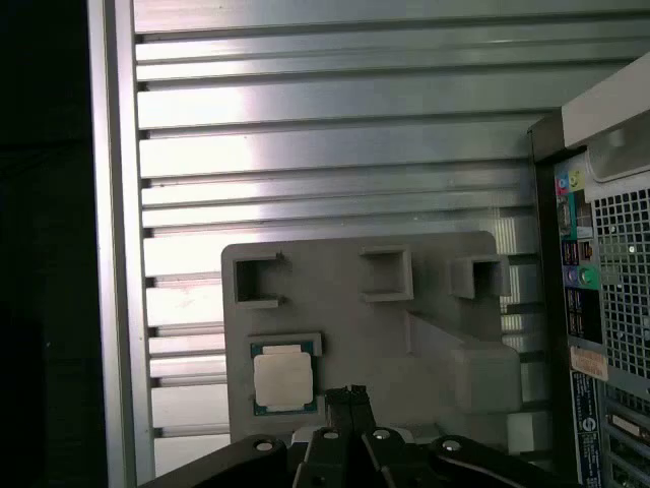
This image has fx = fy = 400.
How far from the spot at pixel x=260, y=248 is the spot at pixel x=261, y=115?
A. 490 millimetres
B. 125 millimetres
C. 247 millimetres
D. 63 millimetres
B. 125 millimetres
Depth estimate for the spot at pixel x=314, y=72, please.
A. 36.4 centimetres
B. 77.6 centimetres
A. 36.4 centimetres
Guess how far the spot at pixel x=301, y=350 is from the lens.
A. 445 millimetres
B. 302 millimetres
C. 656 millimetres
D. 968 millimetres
B. 302 millimetres
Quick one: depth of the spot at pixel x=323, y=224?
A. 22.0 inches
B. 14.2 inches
B. 14.2 inches
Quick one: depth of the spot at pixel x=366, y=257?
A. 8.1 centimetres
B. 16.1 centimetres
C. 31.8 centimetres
C. 31.8 centimetres
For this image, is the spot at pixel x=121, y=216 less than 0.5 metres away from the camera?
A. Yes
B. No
A. Yes
